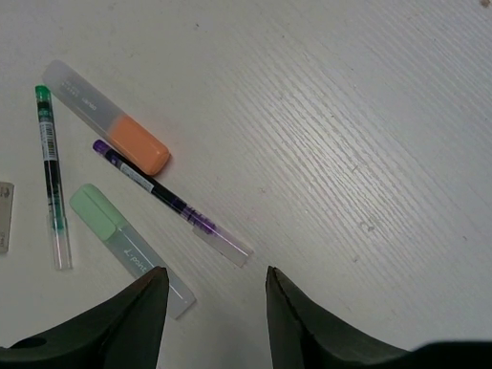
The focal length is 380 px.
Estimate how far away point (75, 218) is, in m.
0.287
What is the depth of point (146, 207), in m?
0.275
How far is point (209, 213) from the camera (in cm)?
26.6
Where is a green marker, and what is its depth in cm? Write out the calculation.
Position in the image: (56, 217)
Edges: (41, 85), (63, 268)
Size in the image = sqrt((63 - 41)^2 + (268 - 85)^2) = 184 px
Physical size ≈ 14.2 cm
Depth = focal length * physical size / size in the image = 380 * 14.2 / 184 = 29.3 cm
